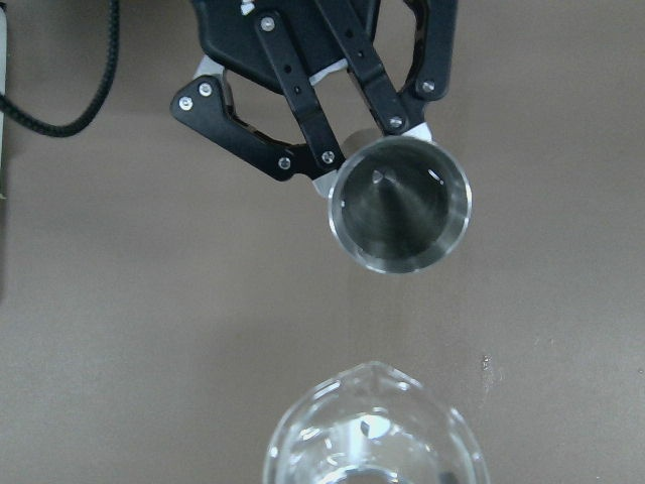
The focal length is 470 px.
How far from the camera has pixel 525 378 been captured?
14.63 inches

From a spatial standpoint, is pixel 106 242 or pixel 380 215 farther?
pixel 106 242

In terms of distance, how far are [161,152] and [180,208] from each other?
0.047m

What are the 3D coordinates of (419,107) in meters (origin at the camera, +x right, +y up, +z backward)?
(0.038, 0.053, -0.186)

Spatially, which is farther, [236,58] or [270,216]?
[270,216]

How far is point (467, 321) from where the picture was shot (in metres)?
0.372

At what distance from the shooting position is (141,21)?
0.372 meters

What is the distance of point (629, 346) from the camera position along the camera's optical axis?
371 mm

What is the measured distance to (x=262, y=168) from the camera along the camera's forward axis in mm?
191

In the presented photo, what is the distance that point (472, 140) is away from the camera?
372 millimetres

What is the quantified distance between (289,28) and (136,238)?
25.1 centimetres

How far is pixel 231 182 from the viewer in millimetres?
372

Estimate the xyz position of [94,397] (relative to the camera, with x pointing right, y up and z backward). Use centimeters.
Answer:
(-18.3, -12.6, -37.2)

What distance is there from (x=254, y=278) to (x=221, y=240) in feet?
0.133

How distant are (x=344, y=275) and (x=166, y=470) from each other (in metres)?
0.210

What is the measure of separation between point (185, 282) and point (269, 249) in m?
0.072

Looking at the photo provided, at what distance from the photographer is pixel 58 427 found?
0.372 m

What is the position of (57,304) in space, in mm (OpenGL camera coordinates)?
(-212, -51, -372)

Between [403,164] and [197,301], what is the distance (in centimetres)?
25.9

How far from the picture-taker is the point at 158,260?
372 mm
